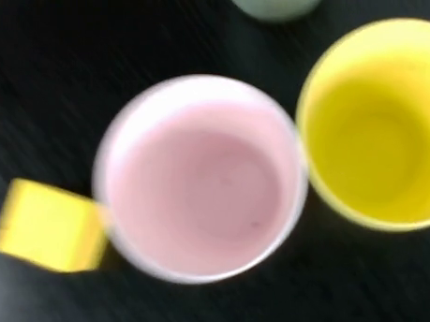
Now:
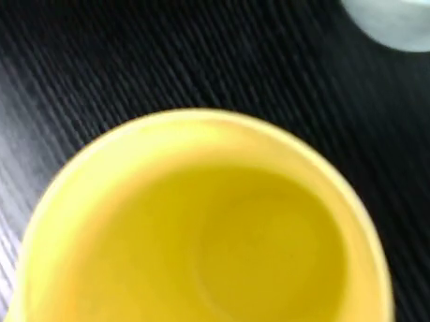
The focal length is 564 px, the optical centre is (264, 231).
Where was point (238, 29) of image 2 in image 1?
[157, 21]
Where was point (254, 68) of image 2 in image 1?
[172, 46]
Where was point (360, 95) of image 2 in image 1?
[246, 57]
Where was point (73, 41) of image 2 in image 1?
[39, 39]
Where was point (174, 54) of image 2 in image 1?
[114, 41]
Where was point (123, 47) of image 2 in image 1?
[76, 40]
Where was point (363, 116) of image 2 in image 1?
[250, 70]
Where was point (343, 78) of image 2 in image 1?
[233, 46]
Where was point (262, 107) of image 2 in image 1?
[181, 71]
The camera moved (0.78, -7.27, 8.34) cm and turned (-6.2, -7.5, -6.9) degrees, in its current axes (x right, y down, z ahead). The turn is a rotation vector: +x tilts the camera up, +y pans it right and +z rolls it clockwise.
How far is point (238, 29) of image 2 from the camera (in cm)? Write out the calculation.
Same point in image 1: (157, 21)
Lens distortion: small
With the camera's turn undone = (157, 21) rotated by (6.2, 7.5, 6.9) degrees = (259, -56)
Disparity in y = -56 - 29 = -85 px
Pixels from centre = -56 - 231 = -287 px
Depth = (focal length × move down - pixels from centre × move ahead) / disparity = (564 × (-7.27) - (-287) × 8.34) / (-85) = (-4100.28 - (-2393.58)) / (-85) = -1706.7 / (-85) = 20.1 cm
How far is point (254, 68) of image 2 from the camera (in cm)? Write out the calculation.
Same point in image 1: (172, 46)
Lens distortion: small
With the camera's turn undone = (172, 46) rotated by (6.2, 7.5, 6.9) degrees = (271, -28)
Disparity in y = -28 - 68 = -96 px
Pixels from centre = -28 - 231 = -259 px
Depth = (focal length × move down - pixels from centre × move ahead) / disparity = (564 × (-7.27) - (-259) × 8.34) / (-96) = (-4100.28 - (-2160.06)) / (-96) = -1940.22 / (-96) = 20.2 cm
